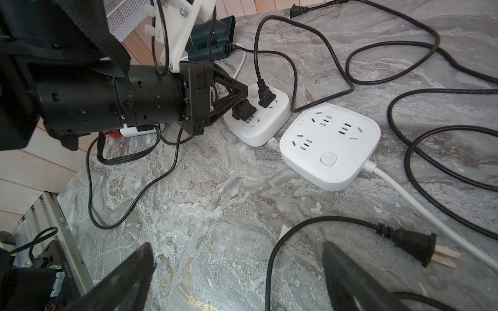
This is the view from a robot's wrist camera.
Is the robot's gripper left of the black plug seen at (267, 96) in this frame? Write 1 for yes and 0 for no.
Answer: 1
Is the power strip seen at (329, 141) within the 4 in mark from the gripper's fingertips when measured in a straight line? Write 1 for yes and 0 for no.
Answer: 0
